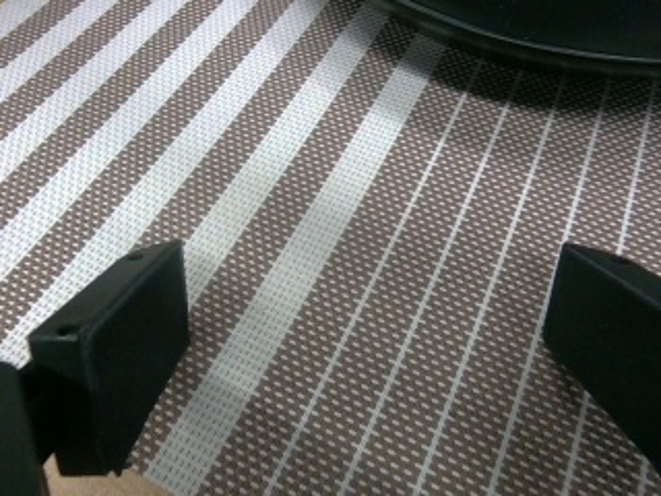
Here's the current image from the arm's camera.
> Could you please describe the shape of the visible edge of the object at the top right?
Smoothly curved, like a round rim.
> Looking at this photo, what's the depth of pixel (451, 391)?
It's about 95 millimetres away.
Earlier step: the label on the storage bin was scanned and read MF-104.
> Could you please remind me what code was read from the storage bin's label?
It was MF-104.
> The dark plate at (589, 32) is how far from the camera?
Roughly 131 millimetres from the viewpoint.
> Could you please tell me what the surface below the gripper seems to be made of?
It seems to be made of a woven material, possibly plastic or vinyl fibres.
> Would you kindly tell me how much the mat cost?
Sorry, the photo can't show its price.
